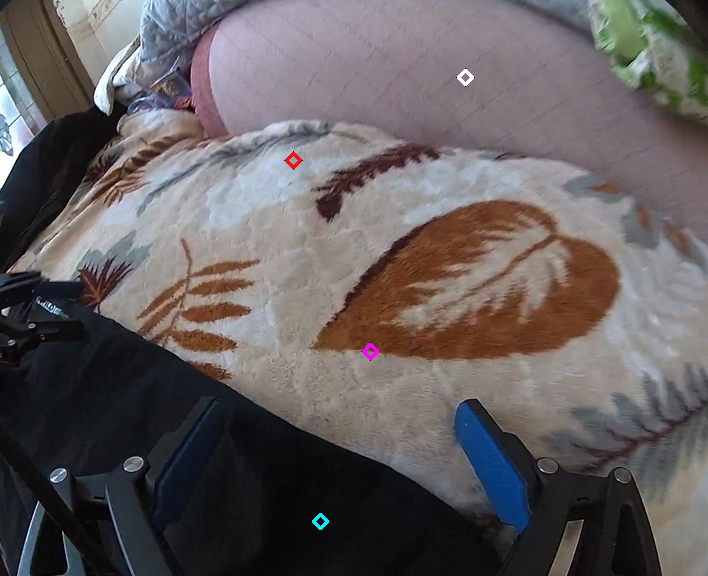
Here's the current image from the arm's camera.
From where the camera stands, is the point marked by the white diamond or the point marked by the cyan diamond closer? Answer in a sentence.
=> Comparing the point marked by the white diamond with the point marked by the cyan diamond, the nearer to the camera is the point marked by the cyan diamond.
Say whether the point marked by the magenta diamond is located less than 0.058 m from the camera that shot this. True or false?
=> False.
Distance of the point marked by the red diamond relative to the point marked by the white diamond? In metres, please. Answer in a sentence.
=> Taking depth into account, the point marked by the white diamond and the point marked by the red diamond are 0.166 m apart.
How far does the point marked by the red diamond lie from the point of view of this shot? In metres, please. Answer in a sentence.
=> The point marked by the red diamond is at a depth of 0.238 m.
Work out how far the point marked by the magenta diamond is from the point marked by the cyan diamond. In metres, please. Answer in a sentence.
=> From the point marked by the magenta diamond to the point marked by the cyan diamond it is 0.075 m.
